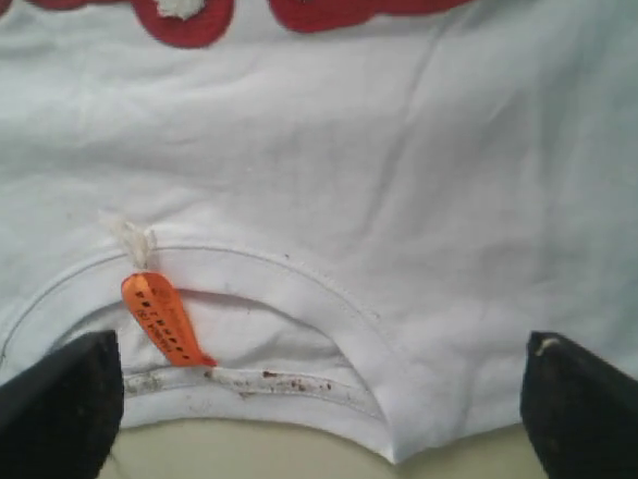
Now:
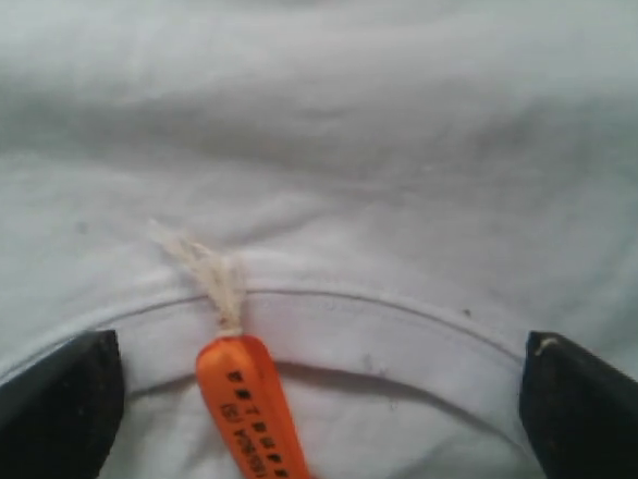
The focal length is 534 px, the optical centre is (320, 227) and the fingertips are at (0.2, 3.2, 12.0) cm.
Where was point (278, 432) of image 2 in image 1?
[172, 325]
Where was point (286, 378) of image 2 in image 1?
[185, 298]
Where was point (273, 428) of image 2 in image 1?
[169, 323]
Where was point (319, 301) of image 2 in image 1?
[198, 252]
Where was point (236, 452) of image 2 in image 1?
[152, 337]
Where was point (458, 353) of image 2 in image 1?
[282, 280]
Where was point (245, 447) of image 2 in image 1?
[156, 334]
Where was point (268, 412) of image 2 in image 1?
[164, 314]
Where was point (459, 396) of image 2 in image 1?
[283, 305]
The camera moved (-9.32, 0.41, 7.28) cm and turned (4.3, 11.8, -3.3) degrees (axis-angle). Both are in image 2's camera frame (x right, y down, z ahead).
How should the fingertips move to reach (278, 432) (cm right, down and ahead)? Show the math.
In image 1: (172, 325)
Lens distortion: small
With the camera's turn undone = (172, 325) rotated by (-4.3, -11.8, 3.3) degrees = (33, 365)
Shift in x = 33 - 278 = -245 px
Pixels from centre = 33 - 320 = -287 px
Depth = (focal length × move right - pixels from centre × move ahead) / shift = (534 × (-9.32) - (-287) × 7.28) / (-245) = (-4976.88 - (-2089.36)) / (-245) = -2887.52 / (-245) = 11.8 cm
Right of the camera = (x - centre x) × depth / focal length = (278 - 320) × 11.8 / 534 = -0.9 cm
Down from the camera = (y - centre y) × depth / focal length = (432 - 227) × 11.8 / 534 = 4.5 cm
Offset = (right, down, depth) - fingertips = (-0.9, 4.5, 11.8) - (0.2, 3.2, 12.0) = (-1.1, 1.3, -0.2) cm
Between the fingers? maybe
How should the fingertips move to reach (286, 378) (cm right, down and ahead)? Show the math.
In image 1: (185, 298)
Lens distortion: small
With the camera's turn undone = (185, 298) rotated by (-4.3, -11.8, 3.3) degrees = (51, 335)
Shift in x = 51 - 286 = -235 px
Pixels from centre = 51 - 320 = -269 px
Depth = (focal length × move right - pixels from centre × move ahead) / shift = (534 × (-9.32) - (-269) × 7.28) / (-235) = (-4976.88 - (-1958.32)) / (-235) = -3018.56 / (-235) = 12.8 cm
Right of the camera = (x - centre x) × depth / focal length = (286 - 320) × 12.8 / 534 = -0.8 cm
Down from the camera = (y - centre y) × depth / focal length = (378 - 227) × 12.8 / 534 = 3.6 cm
Offset = (right, down, depth) - fingertips = (-0.8, 3.6, 12.8) - (0.2, 3.2, 12.0) = (-1.0, 0.4, 0.8) cm
Between the fingers? maybe
